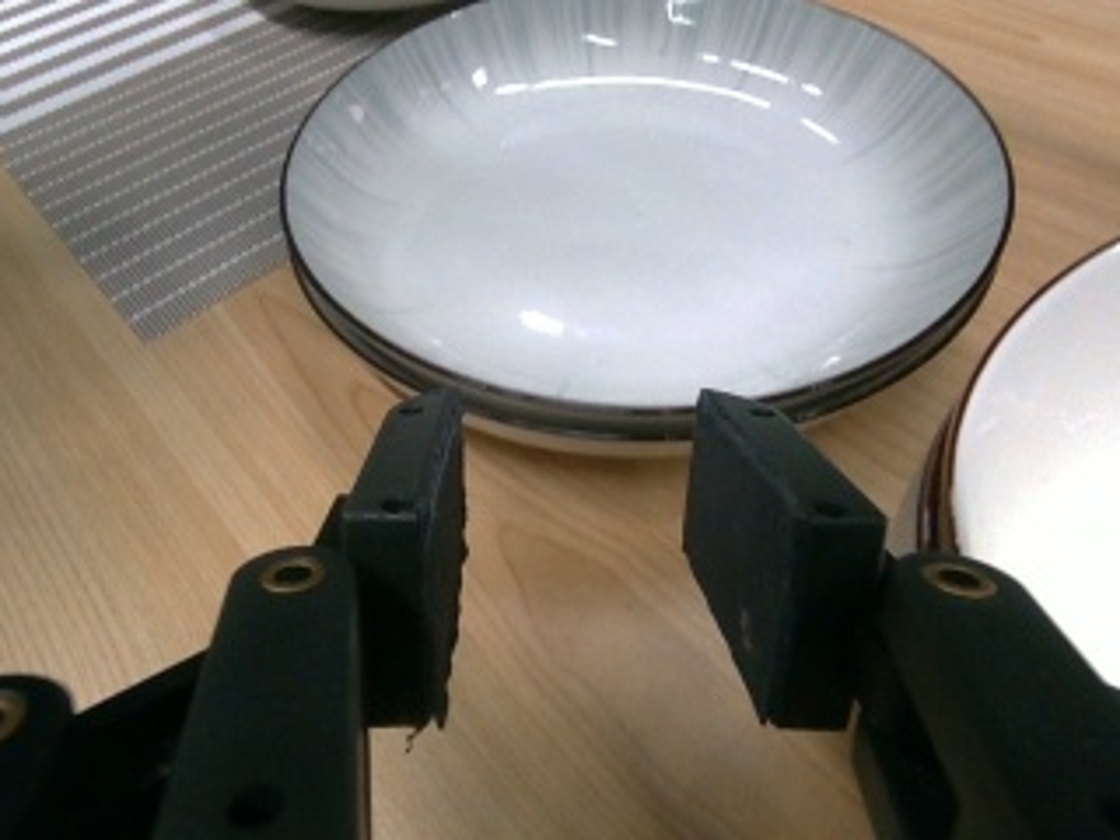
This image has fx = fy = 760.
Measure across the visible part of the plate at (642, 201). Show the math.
Real size ~ 16.4 cm
Opposite edges: (285, 222), (1006, 222)
Size in pixels = 1006 - 285 = 721 px
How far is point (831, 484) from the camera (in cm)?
7.8
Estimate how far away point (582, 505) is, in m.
0.175
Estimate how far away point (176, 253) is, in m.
0.242
